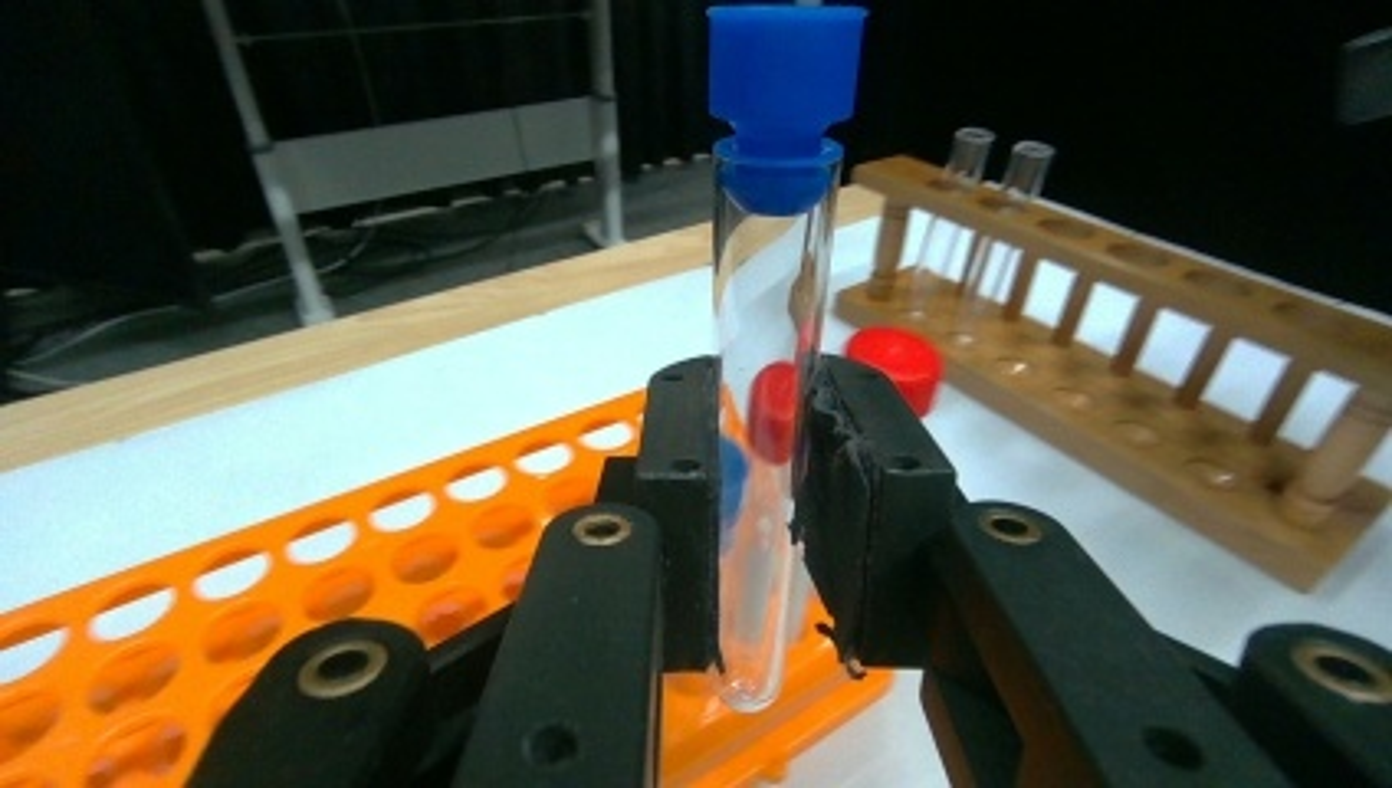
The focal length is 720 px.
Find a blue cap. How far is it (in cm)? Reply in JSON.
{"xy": [786, 47], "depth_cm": 5.9}
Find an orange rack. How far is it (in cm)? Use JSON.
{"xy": [132, 655], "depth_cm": 17.0}
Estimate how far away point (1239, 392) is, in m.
0.344
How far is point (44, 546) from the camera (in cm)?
25.9
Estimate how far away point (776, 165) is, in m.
0.066
